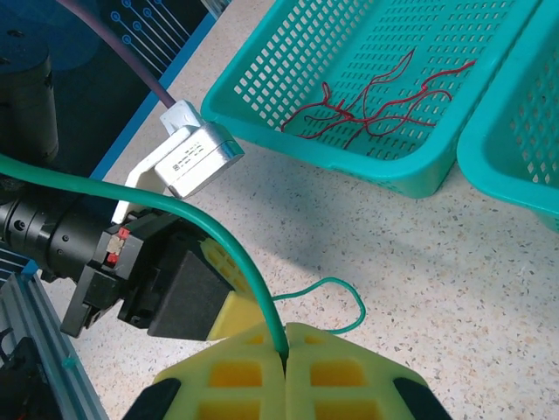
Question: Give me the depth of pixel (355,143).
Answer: 36.0 cm

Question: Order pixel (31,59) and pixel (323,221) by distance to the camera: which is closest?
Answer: pixel (31,59)

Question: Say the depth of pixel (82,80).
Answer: 66.6 cm

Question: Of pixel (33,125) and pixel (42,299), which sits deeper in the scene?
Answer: pixel (42,299)

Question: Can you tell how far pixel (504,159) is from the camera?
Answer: 19.6 cm

